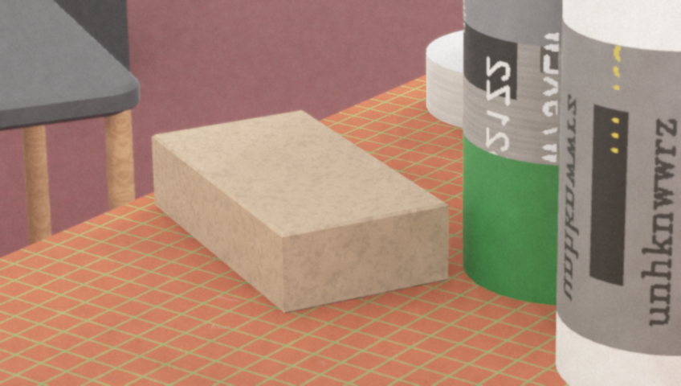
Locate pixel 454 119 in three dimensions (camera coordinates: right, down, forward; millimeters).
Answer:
(38, -24, 760)

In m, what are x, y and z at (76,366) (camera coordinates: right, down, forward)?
(-0.067, 0.044, 0.586)

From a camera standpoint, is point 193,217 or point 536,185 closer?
point 536,185

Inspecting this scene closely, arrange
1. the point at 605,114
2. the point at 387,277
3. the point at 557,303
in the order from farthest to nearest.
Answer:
the point at 387,277, the point at 557,303, the point at 605,114

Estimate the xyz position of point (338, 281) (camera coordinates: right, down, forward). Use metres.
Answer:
(-0.001, 0.024, 0.619)

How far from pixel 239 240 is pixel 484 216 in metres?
0.068

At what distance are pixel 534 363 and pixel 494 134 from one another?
0.215 ft

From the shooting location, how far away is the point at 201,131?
68.7 centimetres

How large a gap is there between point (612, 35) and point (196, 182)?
0.168 m

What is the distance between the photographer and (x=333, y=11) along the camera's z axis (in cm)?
432.9

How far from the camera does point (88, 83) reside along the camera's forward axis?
2.402 meters

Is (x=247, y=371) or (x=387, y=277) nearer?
(x=247, y=371)

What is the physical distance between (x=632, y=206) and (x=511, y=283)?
87 mm

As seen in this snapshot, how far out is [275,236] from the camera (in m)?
0.611

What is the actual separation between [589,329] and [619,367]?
1.2 centimetres

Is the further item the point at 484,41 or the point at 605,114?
the point at 484,41

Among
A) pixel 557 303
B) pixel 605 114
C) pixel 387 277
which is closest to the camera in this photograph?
pixel 605 114

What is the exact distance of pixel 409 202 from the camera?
62.8cm

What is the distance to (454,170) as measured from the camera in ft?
2.360

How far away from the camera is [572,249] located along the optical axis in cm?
55.8

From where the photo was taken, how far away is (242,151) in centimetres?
66.9

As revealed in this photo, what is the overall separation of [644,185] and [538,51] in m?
0.070

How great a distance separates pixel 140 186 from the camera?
3447mm
